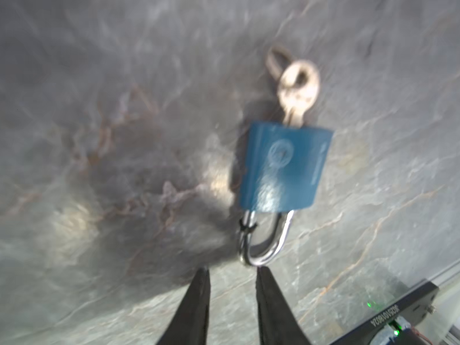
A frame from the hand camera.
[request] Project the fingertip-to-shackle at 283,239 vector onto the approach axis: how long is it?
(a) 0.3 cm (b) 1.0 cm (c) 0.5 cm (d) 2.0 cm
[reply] d
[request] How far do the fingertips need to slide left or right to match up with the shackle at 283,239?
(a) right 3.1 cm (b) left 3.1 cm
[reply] a
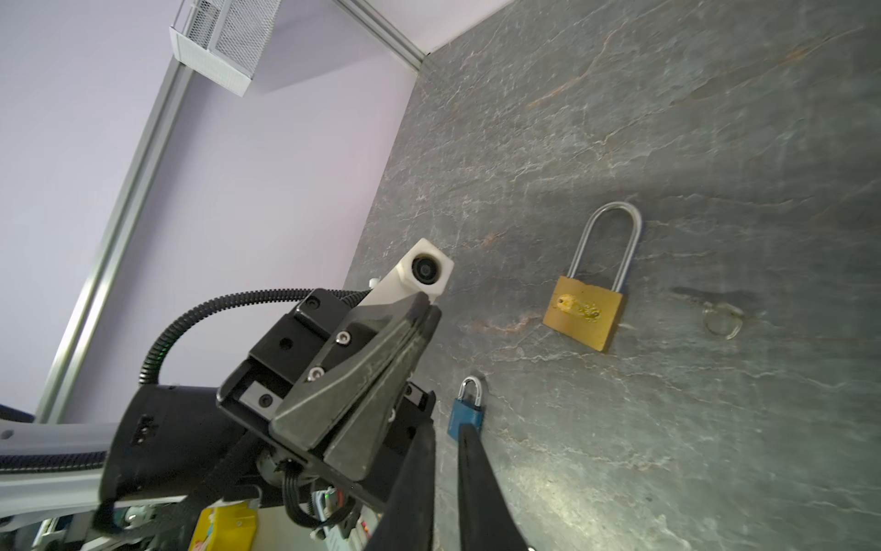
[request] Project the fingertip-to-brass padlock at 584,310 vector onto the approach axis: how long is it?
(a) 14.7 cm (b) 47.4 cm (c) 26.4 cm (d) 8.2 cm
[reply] a
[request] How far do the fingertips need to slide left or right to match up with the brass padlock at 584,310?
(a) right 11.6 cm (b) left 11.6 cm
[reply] a
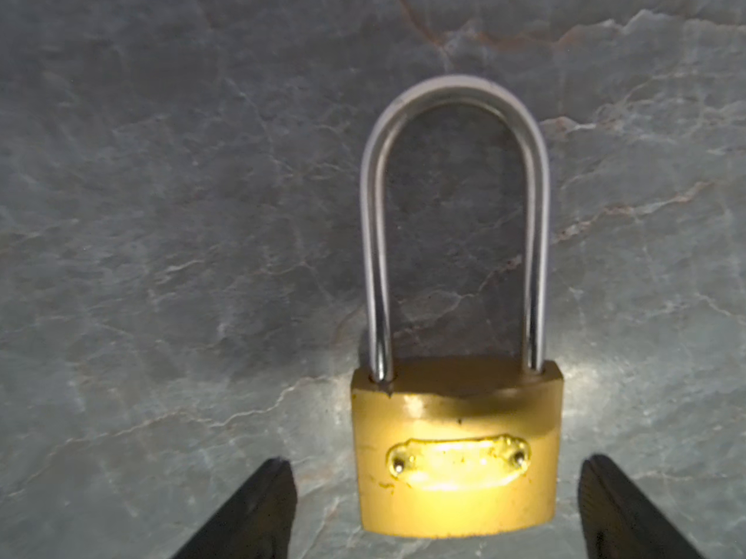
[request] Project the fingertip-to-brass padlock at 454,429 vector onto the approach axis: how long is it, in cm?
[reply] 1.3 cm.
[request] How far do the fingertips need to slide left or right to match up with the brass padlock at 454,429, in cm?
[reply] Right 0.7 cm.
